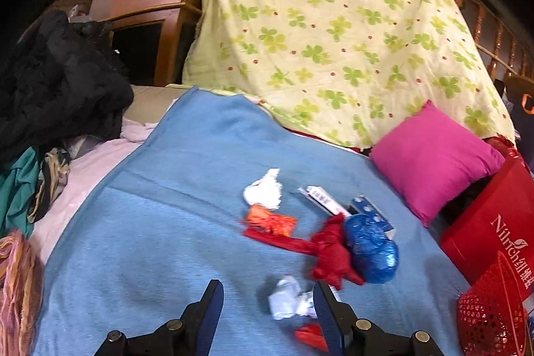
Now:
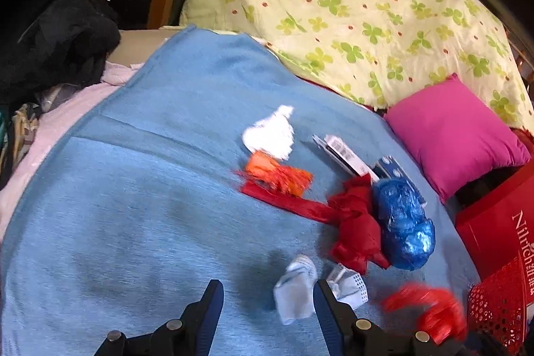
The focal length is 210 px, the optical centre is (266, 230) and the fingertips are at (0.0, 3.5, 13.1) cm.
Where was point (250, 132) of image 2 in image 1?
[248, 190]
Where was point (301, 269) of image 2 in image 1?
[288, 284]
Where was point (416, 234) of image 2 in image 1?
[379, 253]
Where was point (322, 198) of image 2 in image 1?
[306, 235]
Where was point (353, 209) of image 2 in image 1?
[327, 241]
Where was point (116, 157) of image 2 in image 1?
[147, 207]
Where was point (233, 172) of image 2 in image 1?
[237, 221]
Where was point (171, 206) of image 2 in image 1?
[194, 245]
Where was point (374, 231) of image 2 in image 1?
[343, 256]
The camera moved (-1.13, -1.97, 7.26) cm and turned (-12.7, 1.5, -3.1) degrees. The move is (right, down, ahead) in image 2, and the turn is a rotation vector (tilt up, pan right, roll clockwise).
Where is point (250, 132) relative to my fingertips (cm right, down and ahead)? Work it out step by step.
Match in image 1: (248, 190)
Lens distortion: small
Corrected for the turn = (248, 190) rotated by (12.7, -1.5, 3.1) degrees = (245, 137)
Shift in x = 245 - 250 = -5 px, too small to triangulate
Depth ≈ 21.0 cm
Right of the camera ≈ -1.7 cm
Down from the camera ≈ -10.6 cm
Offset = (right, down, depth) - fingertips = (-1.7, -10.6, 21.0) - (0.0, 3.5, 13.1) = (-1.7, -14.1, 7.9) cm
Would closing now pinch that exact spot? no
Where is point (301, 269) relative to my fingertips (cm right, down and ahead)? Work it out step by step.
Match in image 1: (288, 284)
Lens distortion: small
Corrected for the turn = (288, 284) rotated by (12.7, -1.5, 3.1) degrees = (280, 237)
Shift in y = 237 - 269 = -32 px
Pixels from centre = 237 - 230 = 7 px
Depth = (focal length × move down - pixels from centre × move ahead) / shift = (210 × (-1.97) - 7 × 7.26) / (-32) = (-413.7 - 50.82) / (-32) = -464.52 / (-32) = 14.5 cm
Right of the camera = (x - centre x) × depth / focal length = (301 - 266) × 14.5 / 210 = 2.4 cm
Down from the camera = (y - centre y) × depth / focal length = (269 - 230) × 14.5 / 210 = 2.7 cm
Offset = (right, down, depth) - fingertips = (2.4, 2.7, 14.5) - (0.0, 3.5, 13.1) = (2.4, -0.8, 1.4) cm
Would closing now pinch that exact spot? no
